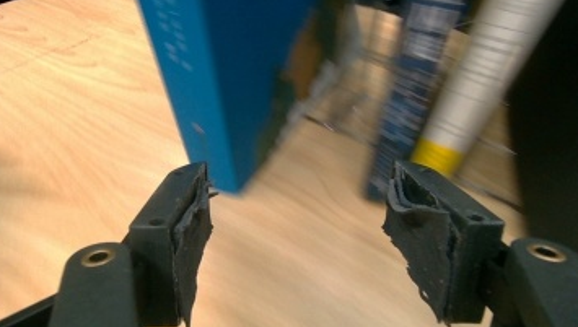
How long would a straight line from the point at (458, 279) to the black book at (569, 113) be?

14.3 cm

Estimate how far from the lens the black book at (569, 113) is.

16.9 cm

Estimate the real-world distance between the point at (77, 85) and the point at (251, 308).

22.8 cm

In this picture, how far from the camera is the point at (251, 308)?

15.3 cm

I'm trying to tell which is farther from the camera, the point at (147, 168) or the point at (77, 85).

The point at (77, 85)

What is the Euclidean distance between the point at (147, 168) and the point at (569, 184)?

21.0 cm

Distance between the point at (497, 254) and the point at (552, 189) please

12.1 cm

